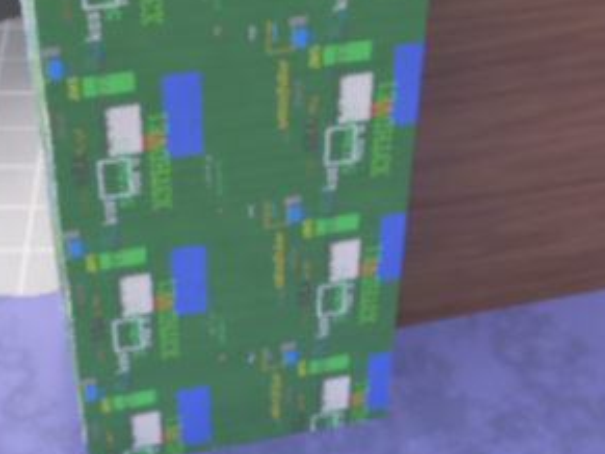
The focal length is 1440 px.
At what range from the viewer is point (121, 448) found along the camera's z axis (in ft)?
1.339

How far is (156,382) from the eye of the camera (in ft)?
1.287

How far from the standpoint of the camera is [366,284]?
1.267 feet

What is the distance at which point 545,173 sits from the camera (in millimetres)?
424

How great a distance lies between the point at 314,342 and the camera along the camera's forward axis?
1.304 feet

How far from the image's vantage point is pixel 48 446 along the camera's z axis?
1.377 feet

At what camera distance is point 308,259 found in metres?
0.374

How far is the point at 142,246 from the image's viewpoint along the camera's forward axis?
0.355 metres

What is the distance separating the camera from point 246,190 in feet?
1.152
